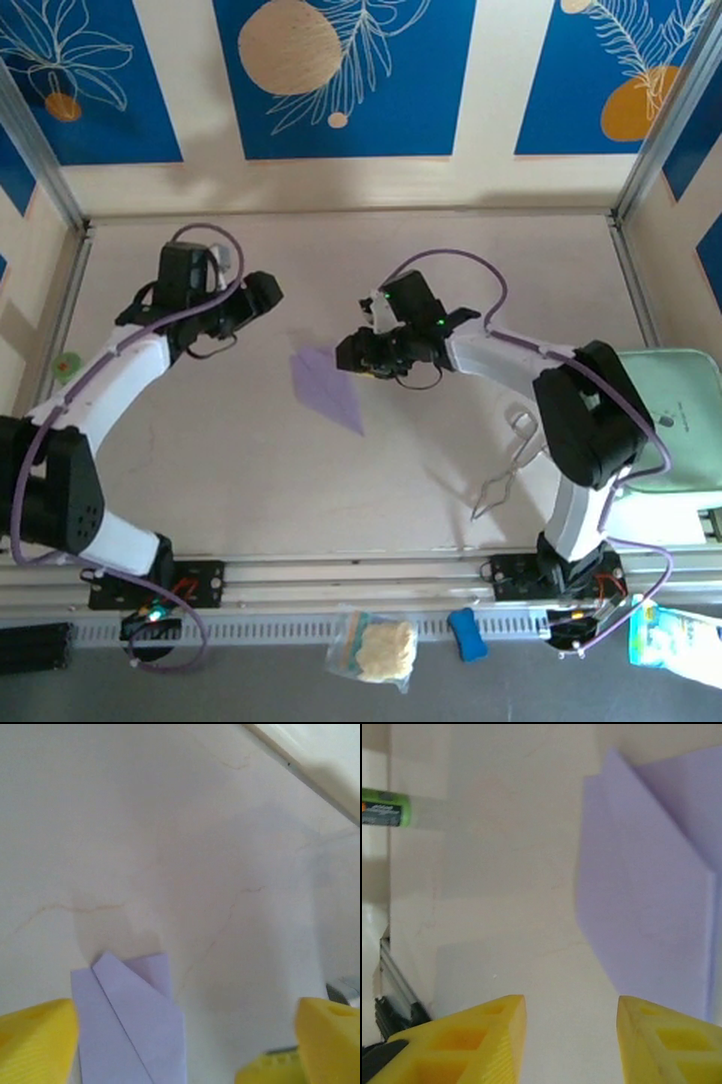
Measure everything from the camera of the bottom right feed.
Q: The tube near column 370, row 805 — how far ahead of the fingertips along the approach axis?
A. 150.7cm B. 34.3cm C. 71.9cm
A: B
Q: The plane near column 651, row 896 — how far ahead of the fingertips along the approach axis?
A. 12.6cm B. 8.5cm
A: B
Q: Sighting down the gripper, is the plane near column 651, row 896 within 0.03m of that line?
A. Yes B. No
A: B
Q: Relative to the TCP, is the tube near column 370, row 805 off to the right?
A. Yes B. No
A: B
